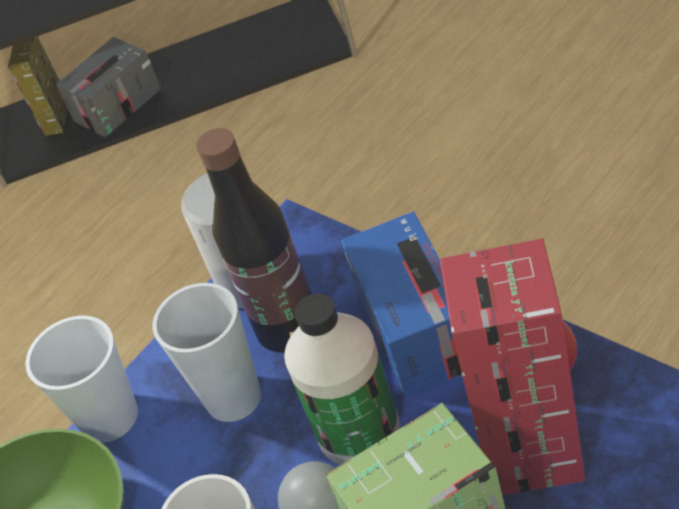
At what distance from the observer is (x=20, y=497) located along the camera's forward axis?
1.080m

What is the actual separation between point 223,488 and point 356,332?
0.154 metres

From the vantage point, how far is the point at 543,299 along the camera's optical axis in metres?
0.844

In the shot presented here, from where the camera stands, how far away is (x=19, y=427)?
6.333 ft

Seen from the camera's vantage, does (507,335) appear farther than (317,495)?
No

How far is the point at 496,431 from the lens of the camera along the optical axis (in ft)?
3.045

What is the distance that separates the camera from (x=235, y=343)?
3.379 ft

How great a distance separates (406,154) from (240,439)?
44.18 inches

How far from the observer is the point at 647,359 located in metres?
1.047

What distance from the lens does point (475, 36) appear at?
7.553ft

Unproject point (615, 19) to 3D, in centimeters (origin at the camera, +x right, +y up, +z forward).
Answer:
(48.4, 41.1, 225.1)

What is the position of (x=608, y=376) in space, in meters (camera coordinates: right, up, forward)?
(0.219, -0.099, 1.044)

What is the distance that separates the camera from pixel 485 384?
2.906 ft

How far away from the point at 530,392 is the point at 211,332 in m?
0.310

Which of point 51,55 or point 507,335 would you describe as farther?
point 51,55

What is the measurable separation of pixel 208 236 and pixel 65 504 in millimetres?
254

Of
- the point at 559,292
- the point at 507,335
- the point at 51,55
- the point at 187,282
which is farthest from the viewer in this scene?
the point at 51,55
